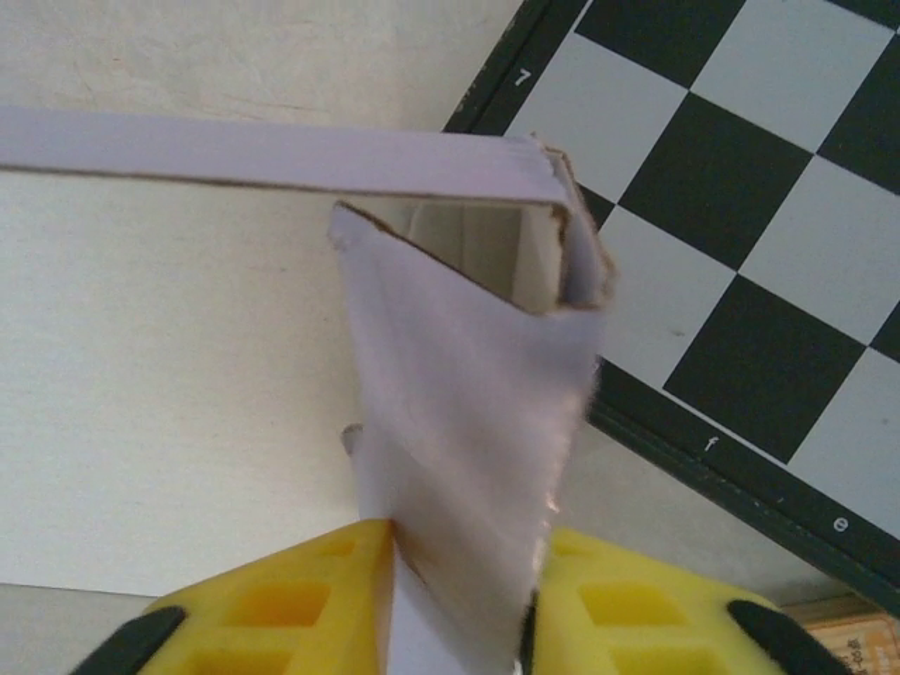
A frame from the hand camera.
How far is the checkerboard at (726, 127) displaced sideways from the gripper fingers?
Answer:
3.2 inches to the right.
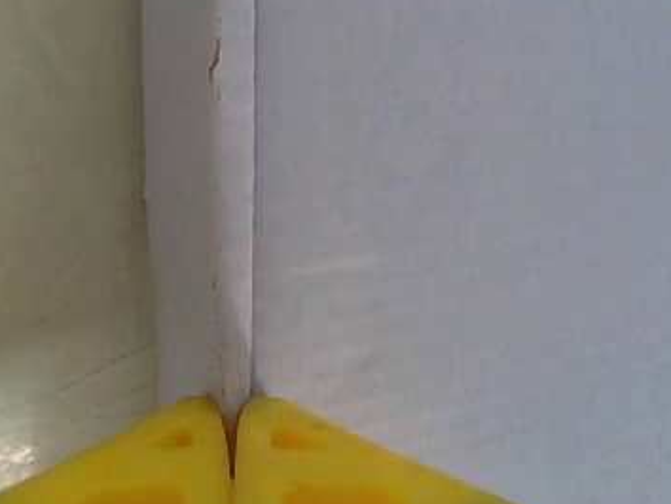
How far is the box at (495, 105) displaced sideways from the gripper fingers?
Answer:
1.5 inches to the right.
